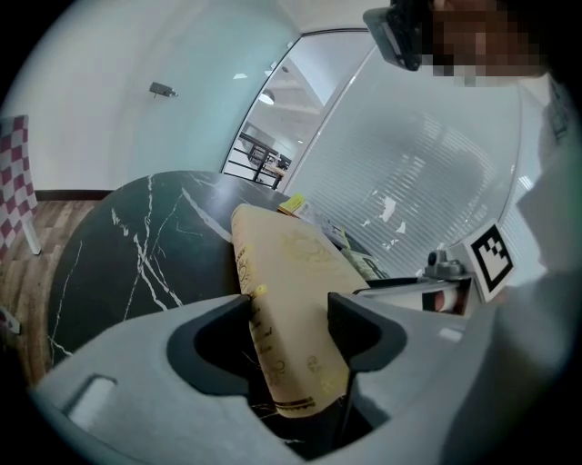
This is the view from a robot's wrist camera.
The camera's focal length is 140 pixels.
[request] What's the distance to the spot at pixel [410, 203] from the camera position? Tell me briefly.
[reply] About 50.4 centimeters.
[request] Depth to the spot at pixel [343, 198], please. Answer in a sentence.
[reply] It's roughly 68.1 centimeters from the lens.
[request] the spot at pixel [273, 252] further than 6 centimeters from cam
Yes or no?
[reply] Yes
